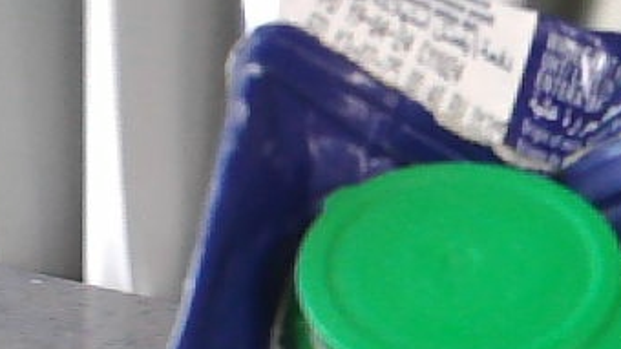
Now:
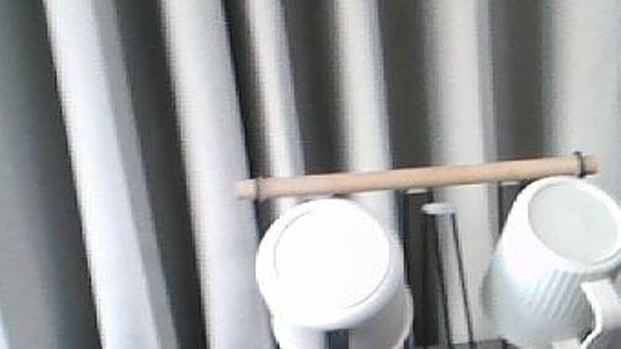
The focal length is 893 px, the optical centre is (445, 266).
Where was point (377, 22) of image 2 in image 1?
out of view
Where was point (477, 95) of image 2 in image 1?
out of view
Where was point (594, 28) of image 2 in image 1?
out of view
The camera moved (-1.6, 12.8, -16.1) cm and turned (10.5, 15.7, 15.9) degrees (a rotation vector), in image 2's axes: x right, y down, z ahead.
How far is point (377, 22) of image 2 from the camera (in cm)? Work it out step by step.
Same point in image 1: out of view, so can't triangulate
Estimated depth ≈ 68.8 cm
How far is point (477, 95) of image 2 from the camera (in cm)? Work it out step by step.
Same point in image 1: out of view, so can't triangulate
Estimated depth ≈ 70.5 cm
